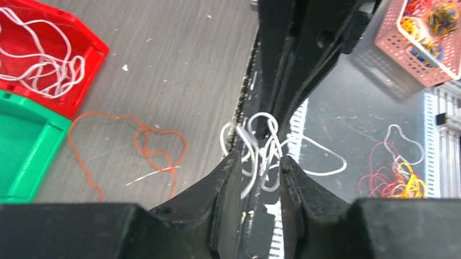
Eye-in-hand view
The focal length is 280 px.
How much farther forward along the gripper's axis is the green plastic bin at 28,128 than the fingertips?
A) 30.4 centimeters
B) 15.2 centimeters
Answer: B) 15.2 centimeters
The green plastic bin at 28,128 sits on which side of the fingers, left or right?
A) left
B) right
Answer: A) left
